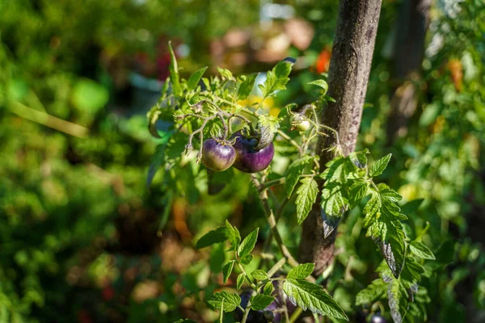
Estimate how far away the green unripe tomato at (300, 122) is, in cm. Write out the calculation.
Endpoints: (290, 124), (310, 124)
Real span ≈ 2.6 cm
Span in the image = 310 - 290 = 20 px
Focal length ≈ 450 px
Depth = focal length · real span / span in the image = 450 · 2.6 / 20 = 58.5 cm
